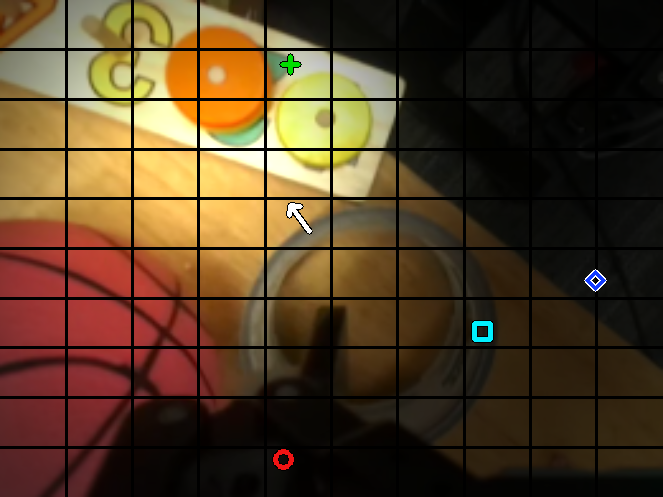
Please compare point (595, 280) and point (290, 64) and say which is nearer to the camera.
point (290, 64)
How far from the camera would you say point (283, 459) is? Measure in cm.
approximately 11.3 centimetres
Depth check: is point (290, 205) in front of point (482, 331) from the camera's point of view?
no
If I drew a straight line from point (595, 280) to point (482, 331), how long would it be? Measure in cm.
approximately 103.7 centimetres
